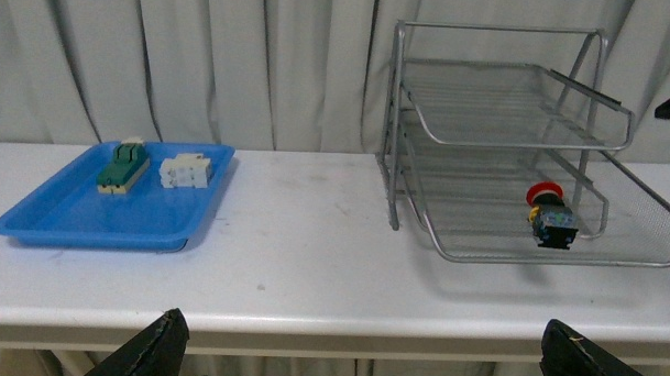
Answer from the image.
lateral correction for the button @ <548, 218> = right
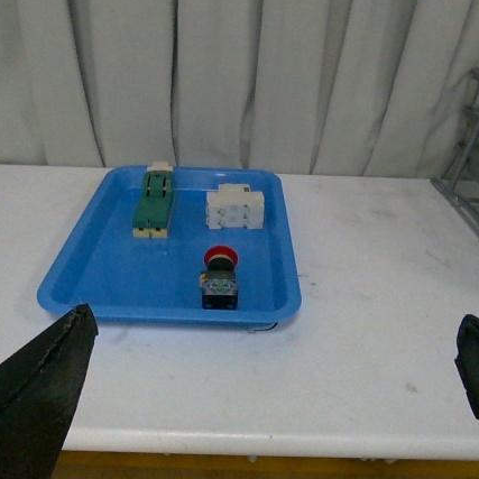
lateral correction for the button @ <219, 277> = left
